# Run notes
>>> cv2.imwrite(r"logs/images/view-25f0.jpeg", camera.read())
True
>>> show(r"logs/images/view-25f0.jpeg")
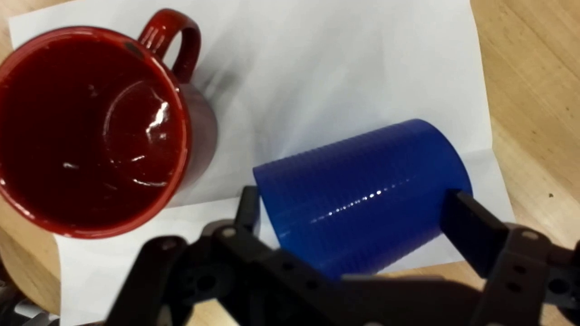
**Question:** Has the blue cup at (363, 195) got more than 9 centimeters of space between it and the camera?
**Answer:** Yes

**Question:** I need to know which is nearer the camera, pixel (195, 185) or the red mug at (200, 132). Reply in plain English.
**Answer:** The red mug at (200, 132), it seems.

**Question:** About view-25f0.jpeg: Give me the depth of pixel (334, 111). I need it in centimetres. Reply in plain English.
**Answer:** That's 22.2 centimeters.

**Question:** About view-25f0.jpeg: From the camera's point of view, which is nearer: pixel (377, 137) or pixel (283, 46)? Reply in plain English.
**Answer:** It's pixel (377, 137).

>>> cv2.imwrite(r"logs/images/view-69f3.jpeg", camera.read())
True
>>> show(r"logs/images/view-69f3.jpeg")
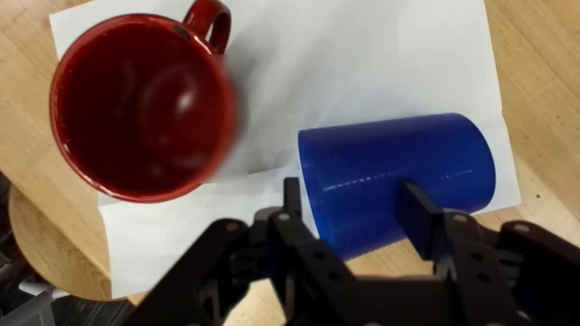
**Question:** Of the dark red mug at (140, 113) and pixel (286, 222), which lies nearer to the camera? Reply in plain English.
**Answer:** Going with pixel (286, 222).

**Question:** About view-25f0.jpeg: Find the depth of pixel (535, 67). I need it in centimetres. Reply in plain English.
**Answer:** The camera is 21.6 centimeters from pixel (535, 67).

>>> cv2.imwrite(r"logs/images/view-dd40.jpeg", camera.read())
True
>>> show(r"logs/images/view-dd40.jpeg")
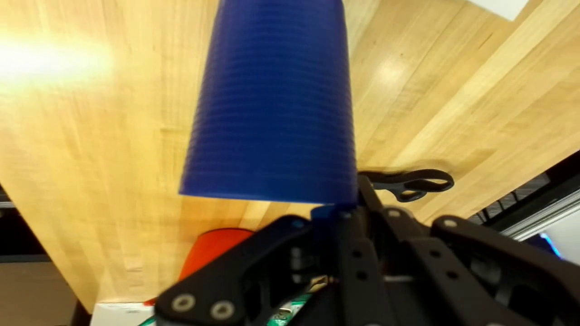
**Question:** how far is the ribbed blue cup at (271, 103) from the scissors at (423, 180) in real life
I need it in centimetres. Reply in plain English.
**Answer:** The distance is about 31.5 centimeters.

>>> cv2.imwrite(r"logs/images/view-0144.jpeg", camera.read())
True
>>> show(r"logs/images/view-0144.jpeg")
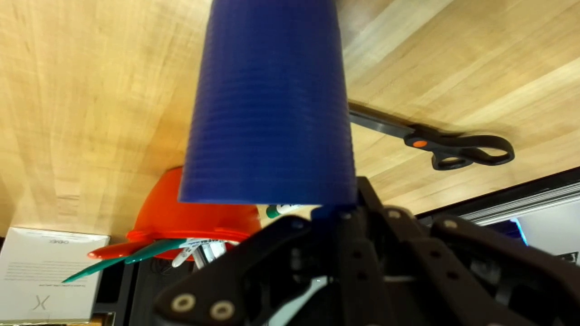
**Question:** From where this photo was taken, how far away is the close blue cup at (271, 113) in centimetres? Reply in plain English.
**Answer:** Its depth is about 12.0 centimeters.

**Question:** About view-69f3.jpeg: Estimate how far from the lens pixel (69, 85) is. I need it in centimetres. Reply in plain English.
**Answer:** 16.3 centimeters from the camera.

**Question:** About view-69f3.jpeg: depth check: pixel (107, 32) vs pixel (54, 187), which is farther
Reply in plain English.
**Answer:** Pixel (54, 187) is the more distant one.

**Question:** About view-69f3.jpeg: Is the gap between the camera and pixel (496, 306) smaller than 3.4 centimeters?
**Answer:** No

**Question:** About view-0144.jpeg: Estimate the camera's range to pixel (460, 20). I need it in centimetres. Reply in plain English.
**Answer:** Roughly 18.3 centimeters from the viewpoint.

